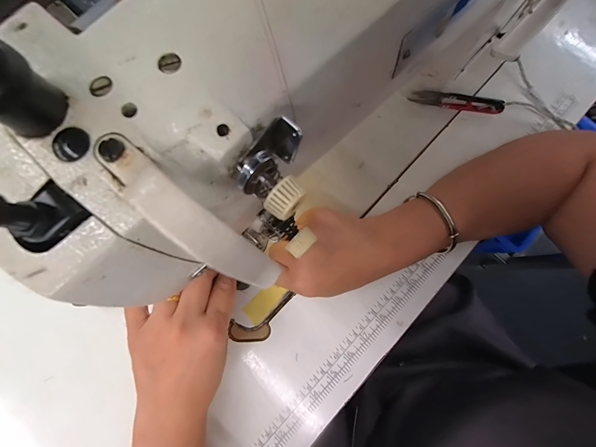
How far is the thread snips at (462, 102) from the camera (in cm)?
31.9
